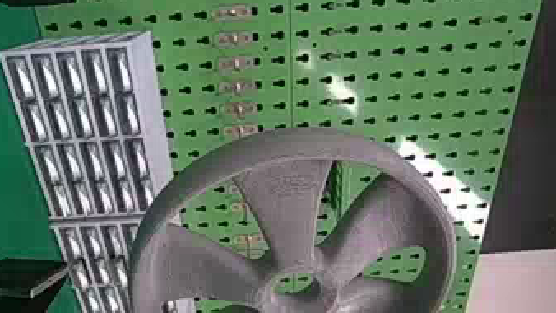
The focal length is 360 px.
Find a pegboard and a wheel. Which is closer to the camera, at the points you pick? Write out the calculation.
Pegboard: at (390, 22), depth ≈ 70.0 cm
Wheel: at (203, 266), depth ≈ 31.6 cm
Comparison: 31.6 < 70.0
Closer: wheel
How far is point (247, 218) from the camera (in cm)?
87.8
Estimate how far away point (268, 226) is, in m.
0.29
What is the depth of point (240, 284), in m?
0.31
